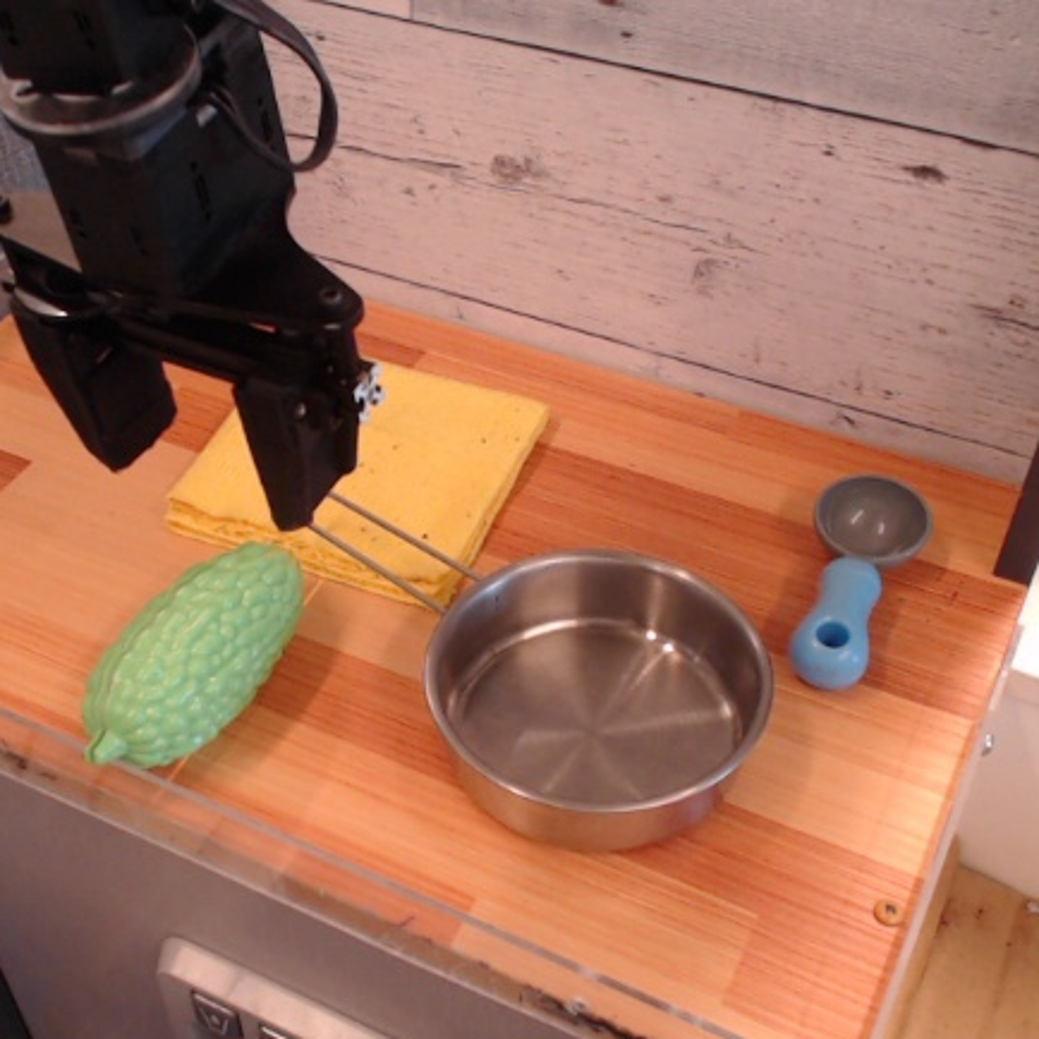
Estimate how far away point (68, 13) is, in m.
0.262
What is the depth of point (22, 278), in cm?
34.7
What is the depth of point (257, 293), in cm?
30.6
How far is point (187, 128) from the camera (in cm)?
29.1
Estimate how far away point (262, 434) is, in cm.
32.1
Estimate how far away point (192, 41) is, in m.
0.288
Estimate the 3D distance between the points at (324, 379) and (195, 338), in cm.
3.5
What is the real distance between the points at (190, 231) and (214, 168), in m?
0.014
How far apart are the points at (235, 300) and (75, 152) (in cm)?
4.6
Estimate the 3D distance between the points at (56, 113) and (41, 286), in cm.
7.0
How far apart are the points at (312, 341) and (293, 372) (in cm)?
0.8
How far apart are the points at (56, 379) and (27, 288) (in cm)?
2.2
